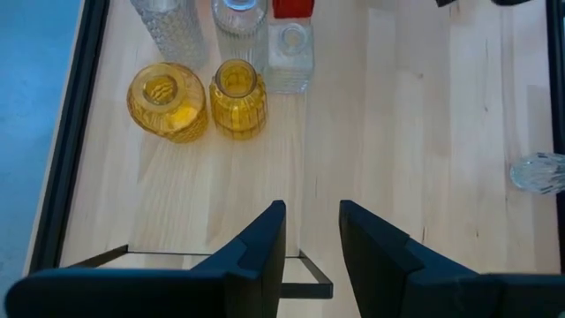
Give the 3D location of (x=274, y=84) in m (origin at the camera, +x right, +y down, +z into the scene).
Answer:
(-0.012, -0.092, 0.338)

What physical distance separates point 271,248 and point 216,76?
209mm

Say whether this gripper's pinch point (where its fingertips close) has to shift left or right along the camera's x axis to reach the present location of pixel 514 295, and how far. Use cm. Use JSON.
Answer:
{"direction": "right", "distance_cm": 1.8}

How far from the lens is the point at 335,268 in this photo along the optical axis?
1.281 feet

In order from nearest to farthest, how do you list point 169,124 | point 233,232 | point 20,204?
point 169,124 → point 233,232 → point 20,204

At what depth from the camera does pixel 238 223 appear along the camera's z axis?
334 mm

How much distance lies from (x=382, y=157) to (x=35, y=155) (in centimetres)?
133.0

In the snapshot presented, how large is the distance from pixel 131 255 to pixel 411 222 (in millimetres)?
376

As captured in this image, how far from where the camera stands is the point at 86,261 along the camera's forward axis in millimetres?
237

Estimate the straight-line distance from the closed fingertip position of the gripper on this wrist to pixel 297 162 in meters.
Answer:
0.246

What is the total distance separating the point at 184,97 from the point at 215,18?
7.6cm

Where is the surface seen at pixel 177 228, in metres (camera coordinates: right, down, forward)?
(-0.122, 0.075, 0.323)

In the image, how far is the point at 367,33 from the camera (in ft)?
1.475

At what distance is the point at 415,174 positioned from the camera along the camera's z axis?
1.401 feet

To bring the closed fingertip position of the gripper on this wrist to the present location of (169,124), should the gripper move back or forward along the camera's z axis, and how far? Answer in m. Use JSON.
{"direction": "forward", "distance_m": 0.150}

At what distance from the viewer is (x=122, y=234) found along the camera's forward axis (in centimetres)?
35.4

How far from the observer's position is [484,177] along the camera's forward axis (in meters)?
0.443

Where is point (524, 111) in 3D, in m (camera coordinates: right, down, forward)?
(0.399, -0.084, 0.470)

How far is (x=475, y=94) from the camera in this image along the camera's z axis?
1.514 feet

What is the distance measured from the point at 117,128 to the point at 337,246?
0.333 m

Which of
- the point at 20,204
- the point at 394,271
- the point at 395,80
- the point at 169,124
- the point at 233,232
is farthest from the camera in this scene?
the point at 20,204

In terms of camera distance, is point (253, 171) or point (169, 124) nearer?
point (169, 124)

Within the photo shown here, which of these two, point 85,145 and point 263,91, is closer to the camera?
point 263,91

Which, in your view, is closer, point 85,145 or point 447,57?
point 85,145

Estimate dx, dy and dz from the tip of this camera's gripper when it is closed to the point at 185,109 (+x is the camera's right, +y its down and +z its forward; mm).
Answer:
(-101, -67, 151)

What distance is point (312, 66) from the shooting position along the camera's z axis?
0.981 feet

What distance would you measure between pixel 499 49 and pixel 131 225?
0.620m
